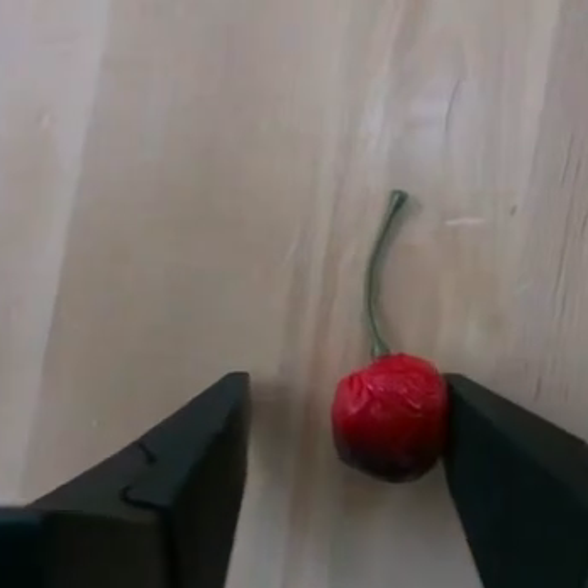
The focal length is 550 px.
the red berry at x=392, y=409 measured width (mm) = 19
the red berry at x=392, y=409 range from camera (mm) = 91
